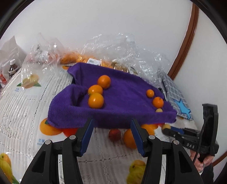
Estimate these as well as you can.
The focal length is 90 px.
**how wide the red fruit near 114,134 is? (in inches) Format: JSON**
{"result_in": 0.9}

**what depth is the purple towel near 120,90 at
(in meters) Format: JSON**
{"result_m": 0.284}

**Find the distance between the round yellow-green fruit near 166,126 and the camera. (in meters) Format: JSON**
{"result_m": 0.204}

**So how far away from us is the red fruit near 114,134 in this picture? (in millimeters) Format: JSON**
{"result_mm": 142}

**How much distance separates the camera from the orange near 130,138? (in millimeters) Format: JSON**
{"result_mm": 137}

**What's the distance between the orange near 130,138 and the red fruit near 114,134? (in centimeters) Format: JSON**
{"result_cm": 2.8}

